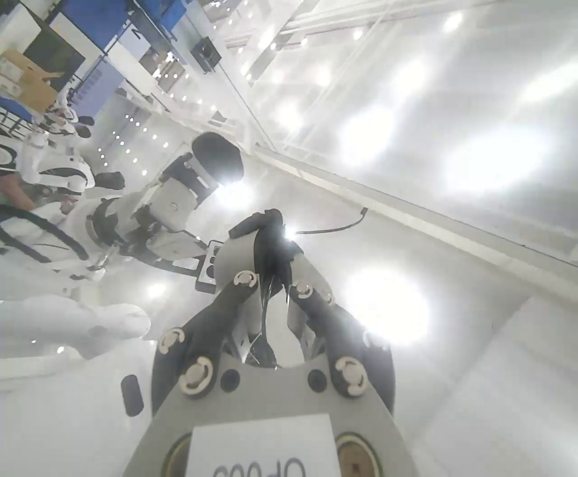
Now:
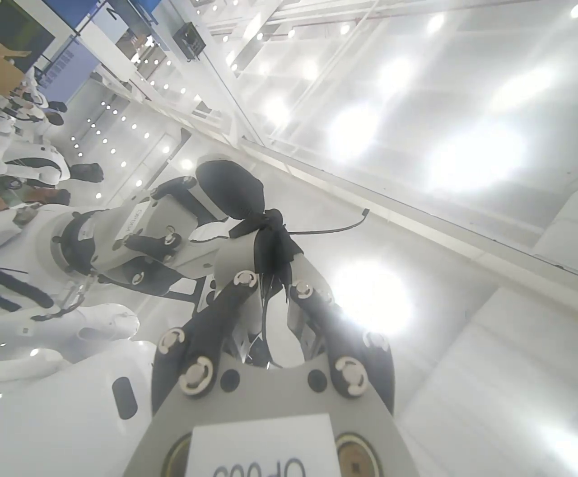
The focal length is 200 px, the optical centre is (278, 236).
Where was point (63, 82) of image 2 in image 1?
[92, 98]
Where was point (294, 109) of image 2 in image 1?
[306, 115]
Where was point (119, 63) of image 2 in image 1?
[142, 79]
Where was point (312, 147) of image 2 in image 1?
[325, 152]
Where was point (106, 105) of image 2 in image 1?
[130, 118]
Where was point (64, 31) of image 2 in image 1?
[94, 52]
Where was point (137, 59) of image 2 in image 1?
[158, 74]
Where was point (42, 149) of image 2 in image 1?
[71, 159]
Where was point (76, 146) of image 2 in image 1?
[102, 156]
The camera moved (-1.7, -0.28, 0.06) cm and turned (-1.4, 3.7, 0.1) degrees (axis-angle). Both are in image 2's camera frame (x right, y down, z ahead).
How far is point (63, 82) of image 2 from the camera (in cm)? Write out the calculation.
In image 1: (92, 98)
Lens distortion: small
Without the rotation = (92, 98) rotated by (1.4, -3.7, -0.1) degrees = (62, 81)
Parallax in x = 62 - 63 = -1 px, too small to triangulate
Depth ≈ 475.8 cm
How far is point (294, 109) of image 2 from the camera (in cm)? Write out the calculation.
In image 1: (306, 115)
Lens distortion: small
Without the rotation = (306, 115) rotated by (1.4, -3.7, -0.1) degrees = (293, 109)
Parallax in x = 293 - 294 = -1 px, too small to triangulate
Depth ≈ 549.0 cm
